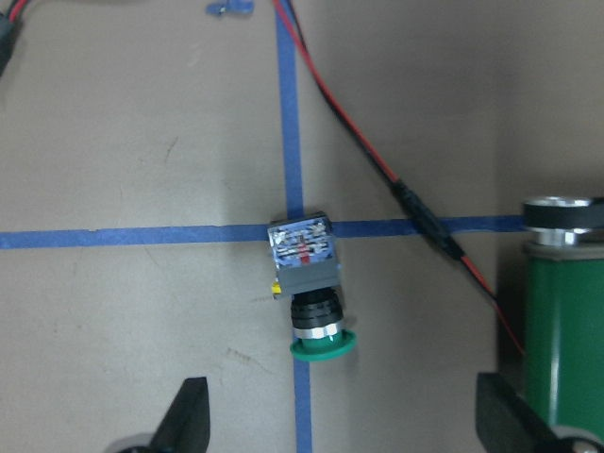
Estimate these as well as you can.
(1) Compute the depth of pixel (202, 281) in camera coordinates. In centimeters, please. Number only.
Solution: 26.4
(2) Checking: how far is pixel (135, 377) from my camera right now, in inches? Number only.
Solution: 10.6
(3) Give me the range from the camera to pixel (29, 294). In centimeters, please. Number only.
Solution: 26.0
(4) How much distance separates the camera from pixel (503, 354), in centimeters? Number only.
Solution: 27.6
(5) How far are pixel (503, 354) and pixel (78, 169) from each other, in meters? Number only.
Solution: 0.281
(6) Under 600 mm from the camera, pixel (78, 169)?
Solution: yes
